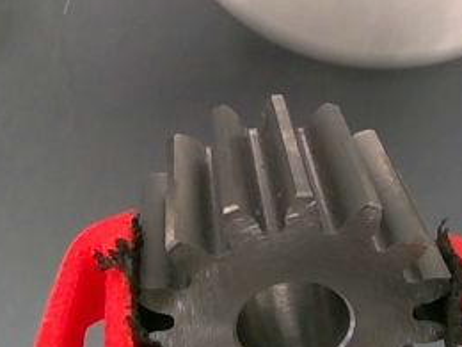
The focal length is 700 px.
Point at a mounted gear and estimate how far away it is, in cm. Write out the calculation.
Position in the image: (294, 266)
Edges: (143, 263), (445, 263)
Size in pixels = 445 − 143 = 302 px
Real size ≈ 3.7 cm
Distance = focal length × real size ÷ size in pixels = 700 × 3.7 ÷ 302 = 8.6 cm
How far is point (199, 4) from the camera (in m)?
0.199
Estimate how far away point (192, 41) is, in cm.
20.3
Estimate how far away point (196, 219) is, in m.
0.085
